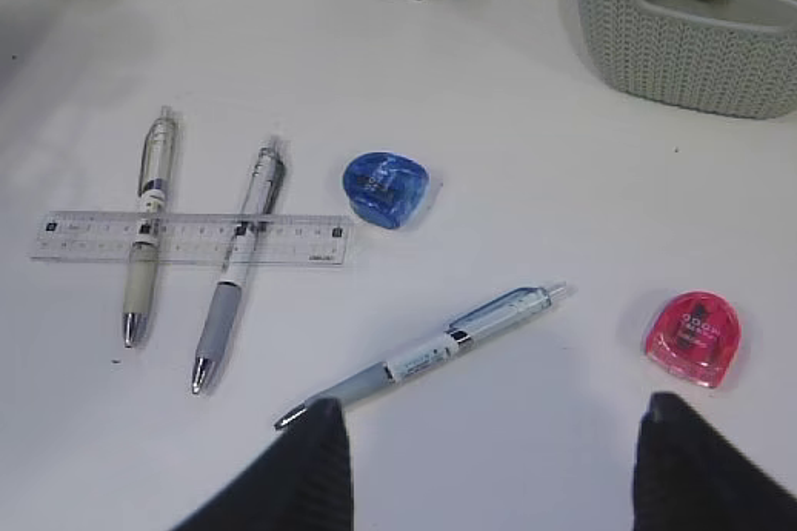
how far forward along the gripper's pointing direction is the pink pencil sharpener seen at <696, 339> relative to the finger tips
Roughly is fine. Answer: Around 0.19 m.
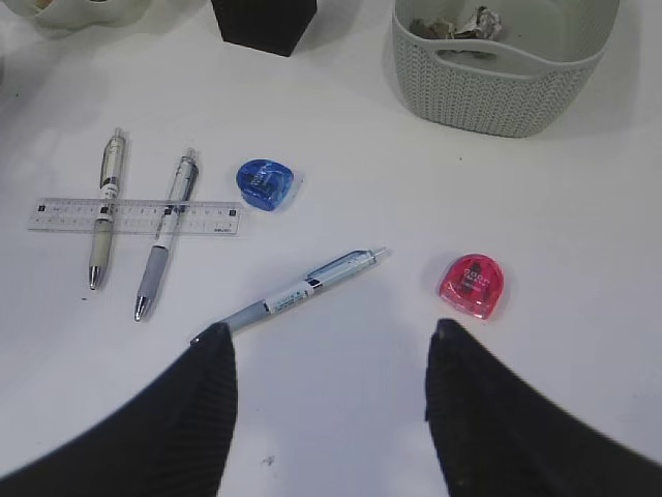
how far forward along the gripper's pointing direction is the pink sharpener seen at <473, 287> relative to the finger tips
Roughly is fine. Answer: Around 0.19 m.
